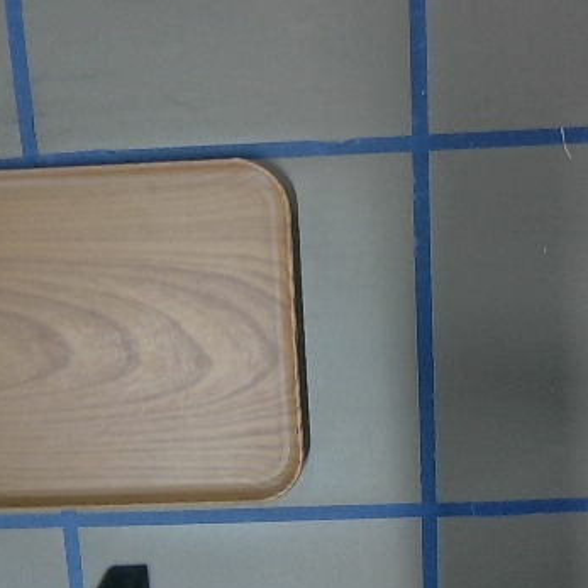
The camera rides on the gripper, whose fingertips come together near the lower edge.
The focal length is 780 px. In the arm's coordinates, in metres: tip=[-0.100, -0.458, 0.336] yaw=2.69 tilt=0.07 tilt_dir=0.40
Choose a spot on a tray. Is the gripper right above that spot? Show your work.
Tray: pixel (49, 336)
Where the gripper would land: (367, 306)
Gap right in the image ≈ -0.206 m
Gap up in the image ≈ -0.018 m
Image right, in the arm's axes = (cos(yaw), sin(yaw)) = (cos(2.69), sin(2.69)) = (-0.900, 0.436)
Image up, in the arm's axes = (-sin(yaw), cos(yaw)) = (-0.436, -0.900)
Move = gap right × image right + gap up × image up = -0.206 × (-0.900, 0.436) + (-0.018) × (-0.436, -0.900) = (0.193, -0.074) m
Goal = tip + move = (-0.100, -0.458) + (0.193, -0.074) = (0.093, -0.532) m
Length of the move = √(0.193² + (-0.074)²) = 0.207 m
Lined up (within 0.02 m)? 0.207 ≥ 0.02, so no
